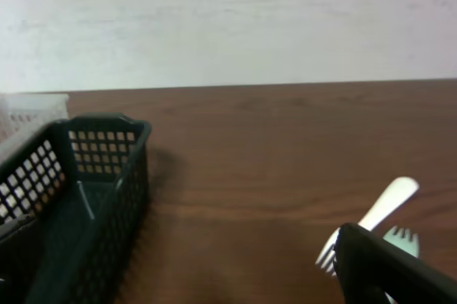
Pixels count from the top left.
- Does steering the gripper right carry it toward the black basket at x=71, y=180?
1: No
2: Yes
- 1: No
- From the camera's view, to reach the black basket at x=71, y=180, which way must the fork at x=402, y=188 travel horizontally?
1: right
2: left
- 2: left
- Moving the gripper 35 cm ahead, are its fingertips left short of the fork at x=402, y=188?
1: No
2: Yes
- 1: No
